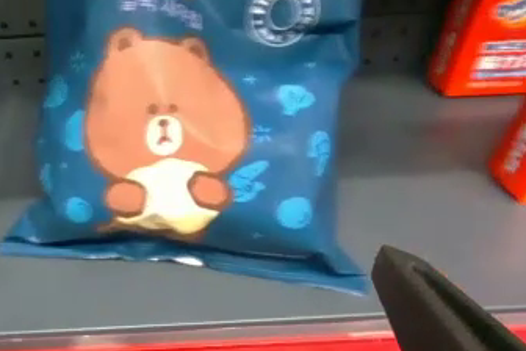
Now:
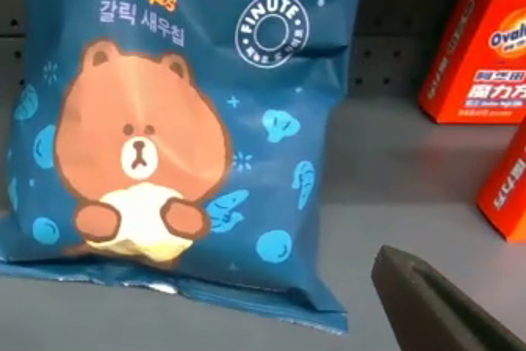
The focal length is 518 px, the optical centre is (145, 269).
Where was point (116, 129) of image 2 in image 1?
[141, 109]
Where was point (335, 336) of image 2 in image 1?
[356, 297]
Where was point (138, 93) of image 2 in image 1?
[161, 74]
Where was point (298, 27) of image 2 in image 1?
[308, 5]
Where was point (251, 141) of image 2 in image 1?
[268, 115]
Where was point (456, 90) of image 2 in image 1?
[464, 63]
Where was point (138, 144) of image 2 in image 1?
[163, 123]
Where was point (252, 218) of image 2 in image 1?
[273, 187]
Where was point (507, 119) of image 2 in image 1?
[517, 89]
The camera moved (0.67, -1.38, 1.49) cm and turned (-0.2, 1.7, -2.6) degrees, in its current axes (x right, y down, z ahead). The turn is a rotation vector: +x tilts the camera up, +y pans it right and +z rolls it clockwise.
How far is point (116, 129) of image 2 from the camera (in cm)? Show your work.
Match in image 1: (141, 109)
Lens distortion: small
Corrected for the turn = (141, 109) rotated by (0.2, -1.7, 2.6) degrees = (133, 107)
Disparity in y = 107 - 129 = -22 px
Pixels from centre = 107 - 269 = -162 px
Depth = (focal length × move down - pixels from centre × move ahead) / disparity = (518 × (-1.38) - (-162) × 1.49) / (-22) = (-714.84 - (-241.38)) / (-22) = -473.46 / (-22) = 21.5 cm
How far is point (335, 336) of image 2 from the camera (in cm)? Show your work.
Match in image 1: (356, 297)
Lens distortion: small
Corrected for the turn = (356, 297) rotated by (0.2, -1.7, 2.6) degrees = (337, 304)
Disparity in y = 304 - 336 = -32 px
Pixels from centre = 304 - 269 = 35 px
Depth = (focal length × move down - pixels from centre × move ahead) / disparity = (518 × (-1.38) - 35 × 1.49) / (-32) = (-714.84 - 52.15) / (-32) = -766.99 / (-32) = 24.0 cm
